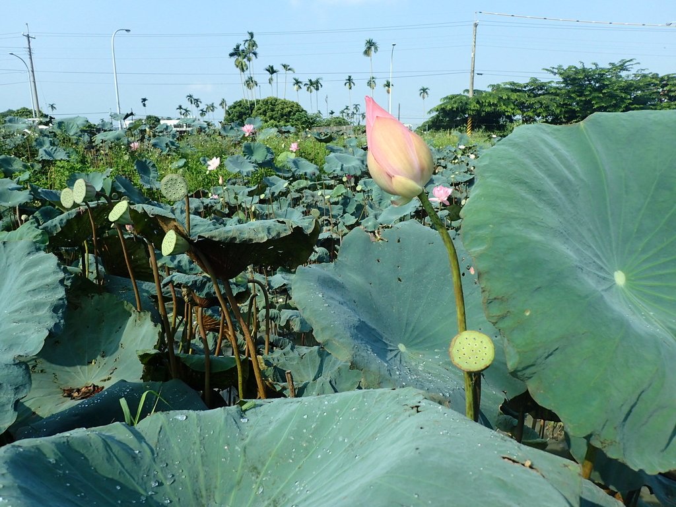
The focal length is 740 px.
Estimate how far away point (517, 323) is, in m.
1.05
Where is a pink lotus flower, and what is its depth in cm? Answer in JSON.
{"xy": [395, 155], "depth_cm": 107.5}
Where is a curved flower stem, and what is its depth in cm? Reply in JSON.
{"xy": [460, 305], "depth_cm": 108.9}
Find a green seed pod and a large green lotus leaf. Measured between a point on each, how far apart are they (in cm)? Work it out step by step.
Green seed pod: at (472, 350), depth ≈ 101.3 cm
Large green lotus leaf: at (399, 313), depth ≈ 151.9 cm
Offset in the image plane ≈ 5.9 cm
Depth offset = 151.9 − 101.3 = 50.6 cm
Total distance = √(offset in the image plane² + depth offset²) = √(5.9² + 50.6²) = 50.9 cm
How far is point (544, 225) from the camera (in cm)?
113.8
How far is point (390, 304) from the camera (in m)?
1.53
